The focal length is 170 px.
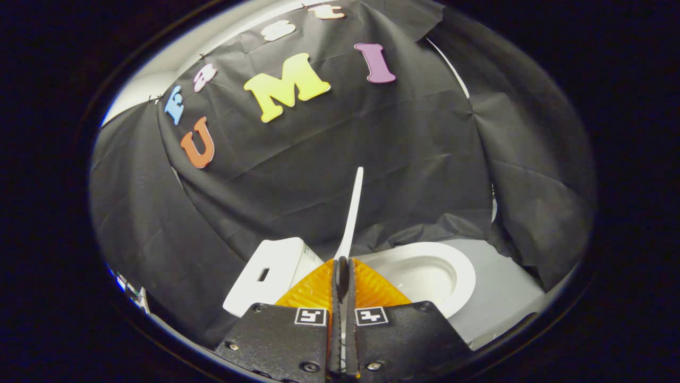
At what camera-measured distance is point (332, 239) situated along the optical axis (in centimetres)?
117.7

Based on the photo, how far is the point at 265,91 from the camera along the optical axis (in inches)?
26.19

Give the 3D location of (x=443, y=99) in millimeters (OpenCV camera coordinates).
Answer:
(499, -549, 625)

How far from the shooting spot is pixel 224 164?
0.884 metres

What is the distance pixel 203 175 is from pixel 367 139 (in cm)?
113.0

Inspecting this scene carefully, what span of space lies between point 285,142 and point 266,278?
0.740m

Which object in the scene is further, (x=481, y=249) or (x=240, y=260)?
(x=240, y=260)

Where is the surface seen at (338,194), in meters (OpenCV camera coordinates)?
(-0.036, 0.004, 1.000)

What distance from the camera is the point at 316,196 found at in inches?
39.63

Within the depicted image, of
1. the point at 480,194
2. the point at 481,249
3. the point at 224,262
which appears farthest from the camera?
the point at 224,262

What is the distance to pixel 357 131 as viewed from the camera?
32.09 inches

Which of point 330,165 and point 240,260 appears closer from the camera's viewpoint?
point 330,165

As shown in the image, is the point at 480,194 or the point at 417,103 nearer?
the point at 417,103

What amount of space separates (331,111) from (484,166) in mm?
919

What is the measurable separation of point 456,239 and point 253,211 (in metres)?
1.367

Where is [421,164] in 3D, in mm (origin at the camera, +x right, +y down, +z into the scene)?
(440, -192, 902)

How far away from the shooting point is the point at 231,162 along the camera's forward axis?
880 millimetres

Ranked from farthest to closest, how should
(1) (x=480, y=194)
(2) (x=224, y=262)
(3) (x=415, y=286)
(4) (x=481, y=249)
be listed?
(2) (x=224, y=262), (1) (x=480, y=194), (4) (x=481, y=249), (3) (x=415, y=286)

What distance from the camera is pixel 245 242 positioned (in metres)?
1.139

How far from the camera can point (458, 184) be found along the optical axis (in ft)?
2.834

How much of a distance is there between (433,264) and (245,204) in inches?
45.07

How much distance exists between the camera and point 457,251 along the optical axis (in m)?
0.439

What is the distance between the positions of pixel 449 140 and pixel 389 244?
91.4 centimetres
